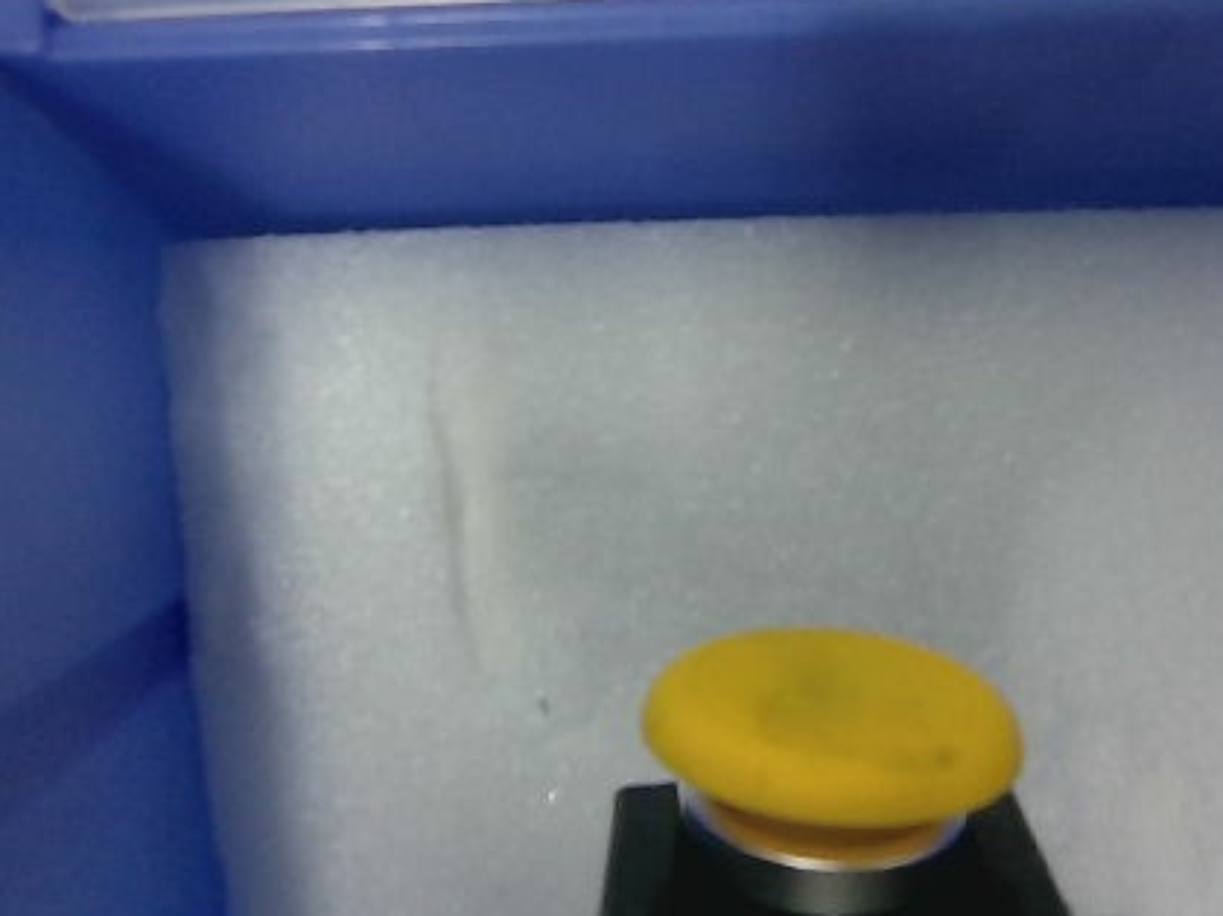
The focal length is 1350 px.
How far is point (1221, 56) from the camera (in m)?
0.157
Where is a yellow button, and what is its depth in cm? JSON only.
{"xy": [845, 730], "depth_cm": 14.4}
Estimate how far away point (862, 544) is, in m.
0.192
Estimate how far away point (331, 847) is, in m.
0.196
